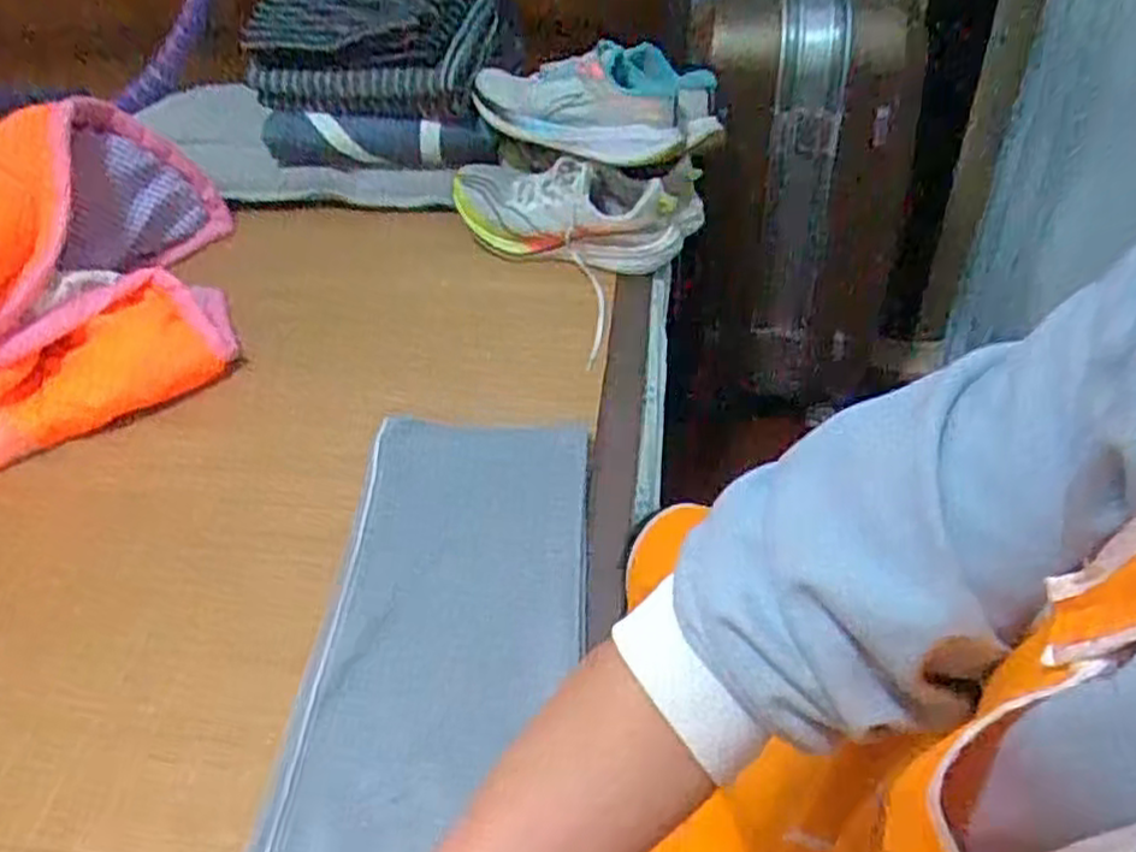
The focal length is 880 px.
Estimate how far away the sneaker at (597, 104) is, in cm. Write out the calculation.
Edge pixels: (473, 104), (712, 104)
Real size across the line of sight ≈ 26.6 cm
Size in pixels = 712 − 473 = 239 px
Distance = focal length × real size / size in pixels = 880 × 26.6 / 239 = 97.9 cm
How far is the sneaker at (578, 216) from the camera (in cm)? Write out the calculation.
Edge pixels: (455, 209), (704, 216)
Real size across the line of sight ≈ 28.4 cm
Size in pixels = √((704 − 455)² + (216 − 209)²) = 249 px
Distance = focal length × real size / size in pixels = 880 × 28.4 / 249 = 100.4 cm
